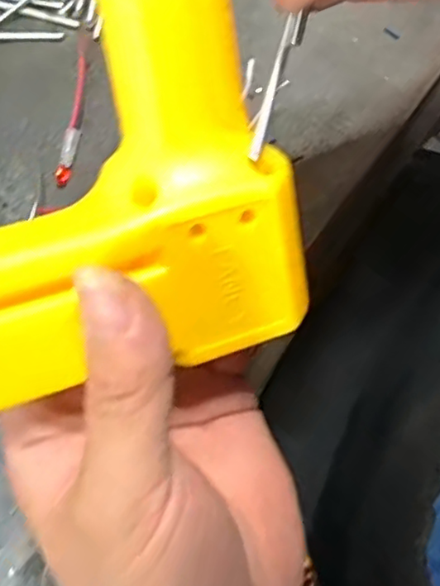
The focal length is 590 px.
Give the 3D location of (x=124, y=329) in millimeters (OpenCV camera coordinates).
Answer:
(-23, 7, 144)

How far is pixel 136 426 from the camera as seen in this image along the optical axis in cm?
14.7

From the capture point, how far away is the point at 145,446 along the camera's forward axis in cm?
14.7

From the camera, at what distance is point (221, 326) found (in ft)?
0.563

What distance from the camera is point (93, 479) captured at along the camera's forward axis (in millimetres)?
154

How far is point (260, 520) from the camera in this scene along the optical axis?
18.7 cm

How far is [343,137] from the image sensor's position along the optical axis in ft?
0.933

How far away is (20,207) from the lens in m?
0.282

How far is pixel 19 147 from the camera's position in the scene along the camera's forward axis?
0.287m

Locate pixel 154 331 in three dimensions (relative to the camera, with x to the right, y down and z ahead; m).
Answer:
(-0.016, 0.007, 0.149)

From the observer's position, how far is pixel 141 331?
146 mm
